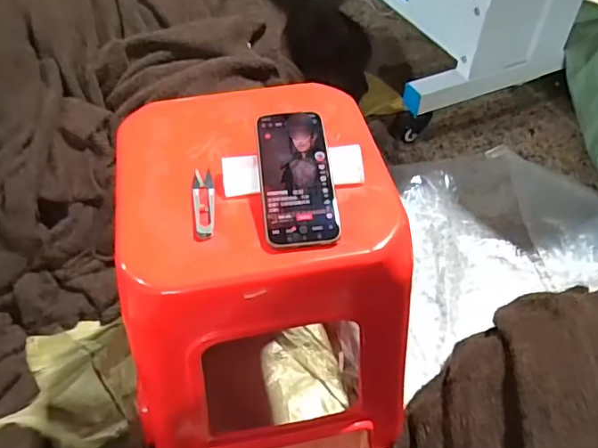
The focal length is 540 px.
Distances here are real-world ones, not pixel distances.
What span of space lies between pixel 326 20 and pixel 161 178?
1025 millimetres

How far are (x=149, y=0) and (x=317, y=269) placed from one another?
2.751ft

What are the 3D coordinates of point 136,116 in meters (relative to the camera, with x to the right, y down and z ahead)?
(-0.199, -0.133, 0.658)

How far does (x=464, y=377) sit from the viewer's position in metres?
0.799

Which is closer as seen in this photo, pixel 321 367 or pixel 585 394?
pixel 585 394

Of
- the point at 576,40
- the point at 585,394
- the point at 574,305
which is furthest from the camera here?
the point at 576,40

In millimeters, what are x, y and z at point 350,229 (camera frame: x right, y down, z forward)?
(53, 5, 547)

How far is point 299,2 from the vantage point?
140.9cm

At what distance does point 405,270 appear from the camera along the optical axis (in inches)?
22.90

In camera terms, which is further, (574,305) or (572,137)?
(572,137)

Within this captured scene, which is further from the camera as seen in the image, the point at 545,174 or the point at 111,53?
the point at 545,174

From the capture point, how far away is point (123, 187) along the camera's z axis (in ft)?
1.933

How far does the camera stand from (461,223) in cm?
122.4

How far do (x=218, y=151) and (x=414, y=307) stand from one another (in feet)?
1.978

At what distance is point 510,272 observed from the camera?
3.660 feet

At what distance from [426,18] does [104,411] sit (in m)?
1.207

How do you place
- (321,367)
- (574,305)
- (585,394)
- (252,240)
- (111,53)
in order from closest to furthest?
1. (252,240)
2. (585,394)
3. (574,305)
4. (321,367)
5. (111,53)

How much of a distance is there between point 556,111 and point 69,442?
1.433 metres

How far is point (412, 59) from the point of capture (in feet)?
5.610

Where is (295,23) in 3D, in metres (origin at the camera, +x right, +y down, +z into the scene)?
(-0.009, -0.531, 1.418)

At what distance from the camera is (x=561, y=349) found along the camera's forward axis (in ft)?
2.448

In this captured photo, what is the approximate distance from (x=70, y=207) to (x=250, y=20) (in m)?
0.566

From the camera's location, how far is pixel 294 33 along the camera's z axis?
142.4 centimetres
